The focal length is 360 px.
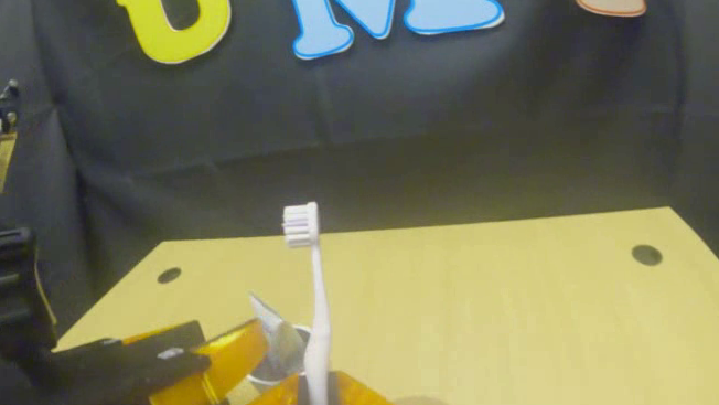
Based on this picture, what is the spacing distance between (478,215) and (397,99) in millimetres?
268

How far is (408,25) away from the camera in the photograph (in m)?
0.478

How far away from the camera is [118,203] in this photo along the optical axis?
0.833 m

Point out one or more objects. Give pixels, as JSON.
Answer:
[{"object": "upright pale toothbrush", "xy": [315, 329]}]

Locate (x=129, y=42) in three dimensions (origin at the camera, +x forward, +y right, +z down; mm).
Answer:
(618, -516, -444)

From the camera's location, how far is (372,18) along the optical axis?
1.620 ft

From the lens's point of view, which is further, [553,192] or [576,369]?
[553,192]

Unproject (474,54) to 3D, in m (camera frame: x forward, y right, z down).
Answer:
(0.470, 0.177, -0.252)

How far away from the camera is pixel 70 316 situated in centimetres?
73.0

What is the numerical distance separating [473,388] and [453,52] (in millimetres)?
494

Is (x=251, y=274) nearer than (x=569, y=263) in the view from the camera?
No

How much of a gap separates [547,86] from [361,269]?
0.435m

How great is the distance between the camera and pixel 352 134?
2.008 ft

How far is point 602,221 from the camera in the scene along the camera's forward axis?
20.22 inches

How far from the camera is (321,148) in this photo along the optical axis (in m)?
0.646

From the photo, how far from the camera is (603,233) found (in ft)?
1.579

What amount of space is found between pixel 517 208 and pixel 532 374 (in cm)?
37.6

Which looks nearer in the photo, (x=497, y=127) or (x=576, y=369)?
(x=576, y=369)
